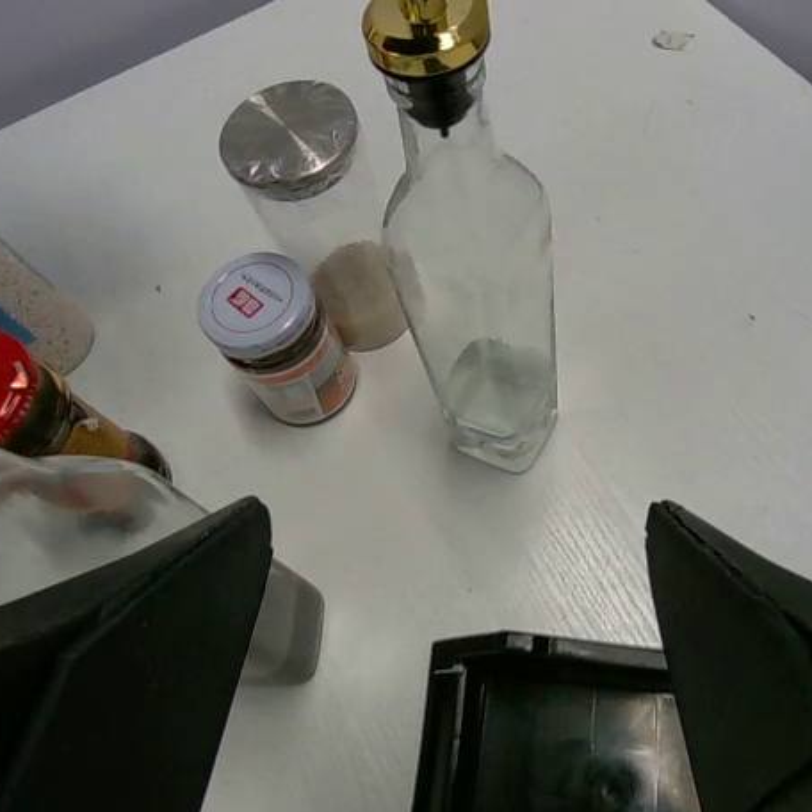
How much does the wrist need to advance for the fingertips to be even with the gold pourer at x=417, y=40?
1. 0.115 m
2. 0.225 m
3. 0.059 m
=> 1
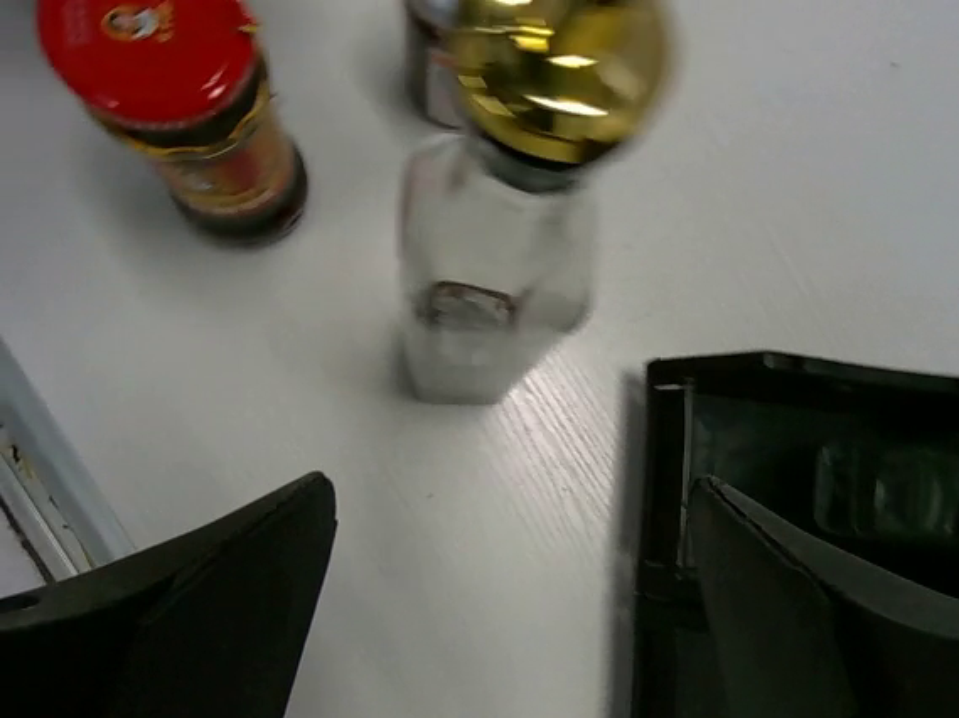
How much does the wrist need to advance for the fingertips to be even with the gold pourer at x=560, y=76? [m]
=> 0.020 m
